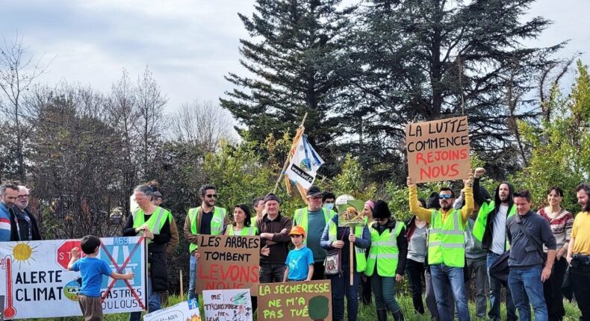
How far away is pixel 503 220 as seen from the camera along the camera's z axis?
892cm

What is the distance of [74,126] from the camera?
63.0ft

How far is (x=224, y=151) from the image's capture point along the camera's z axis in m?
16.0

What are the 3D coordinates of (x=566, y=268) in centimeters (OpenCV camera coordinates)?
(395, 157, 880)

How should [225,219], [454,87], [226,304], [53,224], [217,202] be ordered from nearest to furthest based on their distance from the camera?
[226,304] < [225,219] < [53,224] < [217,202] < [454,87]

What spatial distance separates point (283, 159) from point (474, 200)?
13517mm

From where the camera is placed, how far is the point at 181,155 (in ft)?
47.8

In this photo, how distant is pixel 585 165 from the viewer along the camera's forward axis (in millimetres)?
15016

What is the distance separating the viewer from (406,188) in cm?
1473

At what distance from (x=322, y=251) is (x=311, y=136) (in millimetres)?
22938

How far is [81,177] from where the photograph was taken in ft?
39.9

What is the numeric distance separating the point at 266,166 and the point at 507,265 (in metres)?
13.4

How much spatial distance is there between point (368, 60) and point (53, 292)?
22.7 m

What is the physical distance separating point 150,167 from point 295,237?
639cm

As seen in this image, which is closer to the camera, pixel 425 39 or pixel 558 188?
pixel 558 188

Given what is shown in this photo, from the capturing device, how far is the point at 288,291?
8.14 meters

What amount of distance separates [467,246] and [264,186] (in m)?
6.86

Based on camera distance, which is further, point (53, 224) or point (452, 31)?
point (452, 31)

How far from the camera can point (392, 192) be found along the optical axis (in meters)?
14.4

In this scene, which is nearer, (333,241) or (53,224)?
(333,241)

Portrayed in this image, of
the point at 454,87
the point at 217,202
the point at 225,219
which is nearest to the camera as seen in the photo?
the point at 225,219

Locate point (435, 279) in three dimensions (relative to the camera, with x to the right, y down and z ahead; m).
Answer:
(1.96, 1.67, 8.45)

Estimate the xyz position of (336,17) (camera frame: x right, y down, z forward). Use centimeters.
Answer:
(229, -789, 3331)
